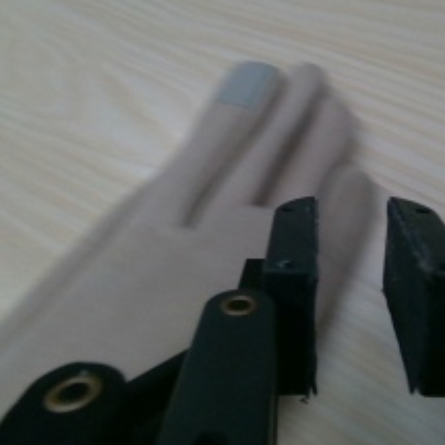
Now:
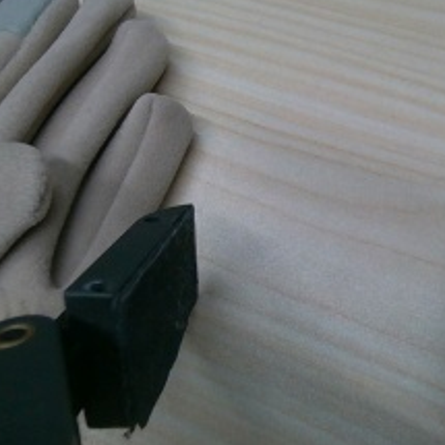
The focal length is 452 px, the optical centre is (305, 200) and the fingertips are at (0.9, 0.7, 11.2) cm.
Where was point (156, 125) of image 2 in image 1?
[348, 190]
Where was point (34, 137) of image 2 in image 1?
[263, 200]
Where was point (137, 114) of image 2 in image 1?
[335, 181]
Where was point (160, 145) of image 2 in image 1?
[351, 209]
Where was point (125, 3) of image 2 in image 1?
[319, 82]
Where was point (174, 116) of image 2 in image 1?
[361, 183]
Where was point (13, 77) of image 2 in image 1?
[244, 146]
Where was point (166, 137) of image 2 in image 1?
[355, 201]
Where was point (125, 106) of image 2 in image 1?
[325, 173]
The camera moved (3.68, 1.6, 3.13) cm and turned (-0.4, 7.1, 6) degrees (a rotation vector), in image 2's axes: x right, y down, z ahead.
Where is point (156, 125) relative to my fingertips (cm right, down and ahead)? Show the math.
Match in image 1: (348, 190)
Lens distortion: small
With the camera's turn undone = (348, 190) rotated by (0.4, -7.1, -6) degrees = (291, 185)
Parallax in x = 291 - 156 = 135 px
Pixels from centre = 291 - 305 = -14 px
Depth = (focal length * move right - pixels from centre * move ahead) / parallax = (452 * 3.68 - (-14) * 3.13) / 135 = (1663.36 - (-43.82)) / 135 = 1707.18 / 135 = 12.6 cm
Right of the camera = (x - centre x) * depth / focal length = (156 - 305) * 12.6 / 452 = -4.2 cm
Down from the camera = (y - centre y) * depth / focal length = (125 - 200) * 12.6 / 452 = -2.1 cm
Offset = (right, down, depth) - fingertips = (-4.2, -2.1, 12.6) - (0.9, 0.7, 11.2) = (-5.1, -2.8, 1.4) cm
Would closing now pinch that exact spot? no
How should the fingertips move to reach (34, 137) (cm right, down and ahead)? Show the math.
Match in image 1: (263, 200)
Lens distortion: small
With the camera's turn undone = (263, 200) rotated by (0.4, -7.1, -6) degrees = (206, 204)
Parallax in x = 206 - 34 = 172 px
Pixels from centre = 206 - 305 = -99 px
Depth = (focal length * move right - pixels from centre * move ahead) / parallax = (452 * 3.68 - (-99) * 3.13) / 172 = (1663.36 - (-309.87)) / 172 = 1973.23 / 172 = 11.5 cm
Right of the camera = (x - centre x) * depth / focal length = (34 - 305) * 11.5 / 452 = -6.9 cm
Down from the camera = (y - centre y) * depth / focal length = (137 - 200) * 11.5 / 452 = -1.6 cm
Offset = (right, down, depth) - fingertips = (-6.9, -1.6, 11.5) - (0.9, 0.7, 11.2) = (-7.8, -2.3, 0.3) cm
Would closing now pinch that exact spot? no
